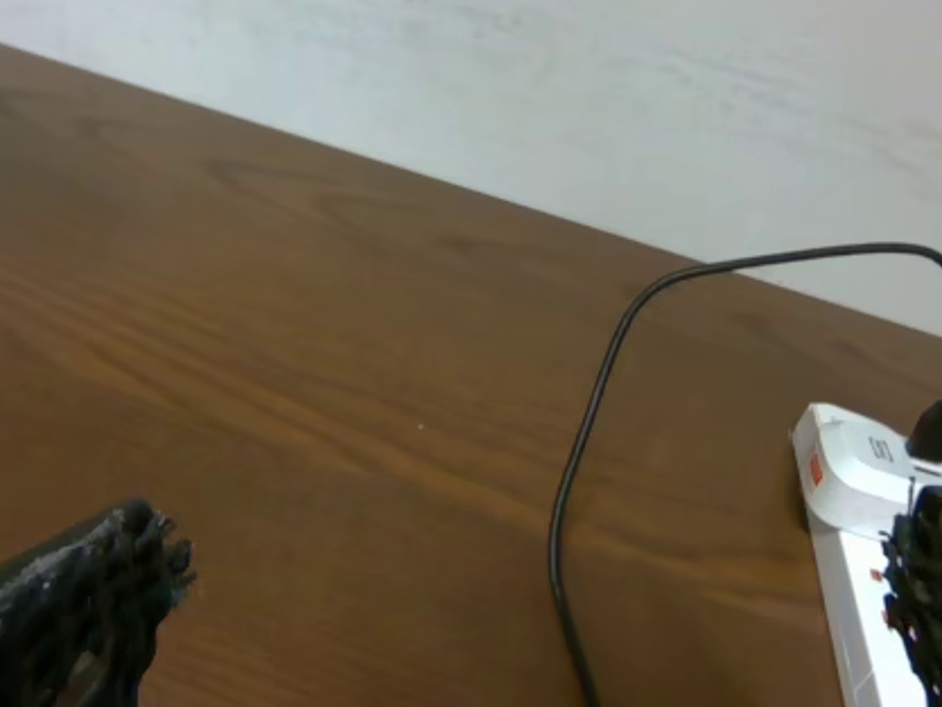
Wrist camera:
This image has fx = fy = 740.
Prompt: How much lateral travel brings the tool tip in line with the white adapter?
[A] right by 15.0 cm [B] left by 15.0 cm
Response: [A]

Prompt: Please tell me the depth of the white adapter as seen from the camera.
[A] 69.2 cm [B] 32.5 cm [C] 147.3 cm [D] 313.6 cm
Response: [B]

